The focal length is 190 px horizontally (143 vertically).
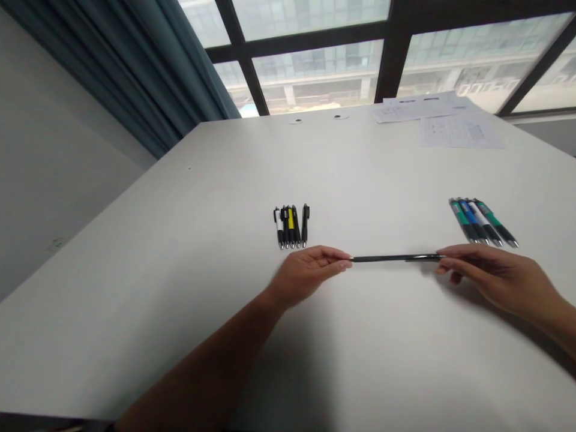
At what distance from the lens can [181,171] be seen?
67.2 cm

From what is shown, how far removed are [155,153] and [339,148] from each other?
51.63 inches

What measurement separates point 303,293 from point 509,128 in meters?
0.88

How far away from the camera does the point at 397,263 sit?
0.980ft

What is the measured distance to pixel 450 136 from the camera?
1.750 ft

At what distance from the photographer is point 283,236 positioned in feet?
1.25

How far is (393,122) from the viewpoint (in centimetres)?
65.4

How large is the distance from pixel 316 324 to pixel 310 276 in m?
0.10

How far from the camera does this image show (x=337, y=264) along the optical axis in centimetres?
26.2

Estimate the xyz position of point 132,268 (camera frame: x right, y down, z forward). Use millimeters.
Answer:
(-301, 137, 406)

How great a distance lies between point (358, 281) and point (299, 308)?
109 millimetres

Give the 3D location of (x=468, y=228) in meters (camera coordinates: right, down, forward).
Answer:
(0.334, 0.032, 0.311)

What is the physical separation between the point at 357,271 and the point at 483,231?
249 mm

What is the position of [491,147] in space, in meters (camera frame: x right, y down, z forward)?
(0.578, -0.260, 0.469)

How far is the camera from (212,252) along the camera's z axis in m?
0.41

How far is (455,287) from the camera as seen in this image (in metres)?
0.24

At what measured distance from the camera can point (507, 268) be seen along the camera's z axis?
7.65 inches

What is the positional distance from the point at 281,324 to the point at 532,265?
0.34 meters
